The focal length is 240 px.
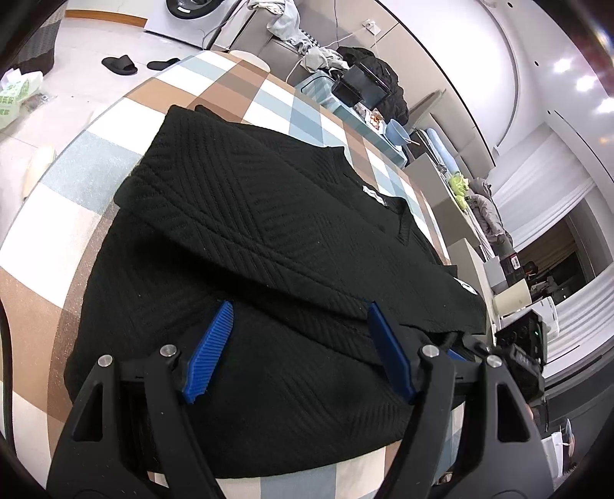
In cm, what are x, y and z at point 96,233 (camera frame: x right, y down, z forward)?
(-14.2, -0.9, 12.6)

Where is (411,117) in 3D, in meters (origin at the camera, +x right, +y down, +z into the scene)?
(1.588, -1.761, 2.701)

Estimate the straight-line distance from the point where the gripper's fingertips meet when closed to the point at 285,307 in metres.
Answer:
0.04

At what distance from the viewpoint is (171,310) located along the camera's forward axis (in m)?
0.13

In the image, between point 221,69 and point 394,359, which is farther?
point 221,69

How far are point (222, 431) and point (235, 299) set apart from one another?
0.09 metres

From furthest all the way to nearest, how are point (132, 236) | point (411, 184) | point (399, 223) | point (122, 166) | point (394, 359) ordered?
point (411, 184) → point (399, 223) → point (122, 166) → point (132, 236) → point (394, 359)

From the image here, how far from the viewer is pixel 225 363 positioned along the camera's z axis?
5.26 inches

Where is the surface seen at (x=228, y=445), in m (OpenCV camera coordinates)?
(-0.040, 0.120, 0.102)

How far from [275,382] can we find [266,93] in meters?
0.46

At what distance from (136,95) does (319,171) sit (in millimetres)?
269

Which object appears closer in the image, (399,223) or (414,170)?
(399,223)

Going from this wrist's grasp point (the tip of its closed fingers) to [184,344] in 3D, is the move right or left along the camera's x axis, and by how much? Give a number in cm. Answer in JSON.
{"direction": "left", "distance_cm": 4.3}

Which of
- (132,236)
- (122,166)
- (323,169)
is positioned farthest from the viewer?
(323,169)

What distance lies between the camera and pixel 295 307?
0.17 m

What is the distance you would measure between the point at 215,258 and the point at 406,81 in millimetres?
3333

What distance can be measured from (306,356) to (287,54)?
194.0 centimetres

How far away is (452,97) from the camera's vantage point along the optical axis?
2.28m

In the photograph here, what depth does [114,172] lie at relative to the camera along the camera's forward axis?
15.2cm

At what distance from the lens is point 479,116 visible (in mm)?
2481

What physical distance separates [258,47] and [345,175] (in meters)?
1.71

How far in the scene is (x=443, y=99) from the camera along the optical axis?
233.0cm

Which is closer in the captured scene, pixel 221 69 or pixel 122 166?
pixel 122 166

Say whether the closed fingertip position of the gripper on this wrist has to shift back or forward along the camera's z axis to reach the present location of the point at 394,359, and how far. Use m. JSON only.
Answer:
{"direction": "back", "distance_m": 0.054}

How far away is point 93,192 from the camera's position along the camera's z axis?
0.13 metres

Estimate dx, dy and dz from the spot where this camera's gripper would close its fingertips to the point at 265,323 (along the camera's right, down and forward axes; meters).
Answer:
(-0.022, 0.020, 0.032)

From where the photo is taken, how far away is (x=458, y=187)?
1064mm
